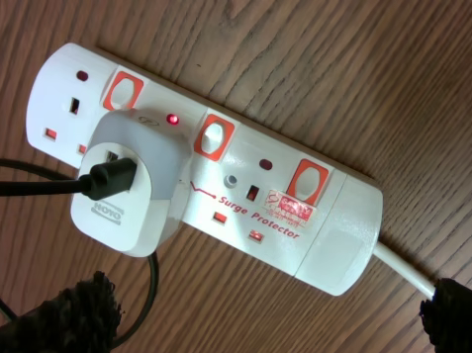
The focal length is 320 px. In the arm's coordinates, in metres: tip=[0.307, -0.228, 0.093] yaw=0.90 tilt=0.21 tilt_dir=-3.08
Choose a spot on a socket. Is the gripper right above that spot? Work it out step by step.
Socket: at (262, 188)
Spot straight below the gripper: (299, 203)
Error right in the image ≈ -0.020 m
Error up in the image ≈ 0.007 m
Image right, in the arm's axes = (cos(yaw), sin(yaw)) = (cos(0.90), sin(0.90)) = (0.622, 0.783)
Image up, in the arm's axes = (-sin(yaw), cos(yaw)) = (-0.783, 0.622)
Move = error right × image right + error up × image up = -0.020 × (0.622, 0.783) + 0.007 × (-0.783, 0.622) = (-0.018, -0.011) m
Target = tip + move = (0.307, -0.228) + (-0.018, -0.011) = (0.289, -0.239) m
Distance to move = √((-0.018)² + (-0.011)²) = 0.021 m
Lined up (within 0.02 m)? 0.021 ≥ 0.02, so no
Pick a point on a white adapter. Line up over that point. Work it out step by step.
White adapter: at (128, 193)
Spot straight below the gripper: (299, 203)
Error right in the image ≈ -0.076 m
Error up in the image ≈ 0.012 m
Image right, in the arm's axes = (cos(yaw), sin(yaw)) = (cos(0.90), sin(0.90)) = (0.622, 0.783)
Image up, in the arm's axes = (-sin(yaw), cos(yaw)) = (-0.783, 0.622)
Move = error right × image right + error up × image up = -0.076 × (0.622, 0.783) + 0.012 × (-0.783, 0.622) = (-0.057, -0.052) m
Target = tip + move = (0.307, -0.228) + (-0.057, -0.052) = (0.250, -0.280) m
Distance to move = √((-0.057)² + (-0.052)²) = 0.077 m
Already lined up (within 0.02 m)? 0.077 ≥ 0.02, so no
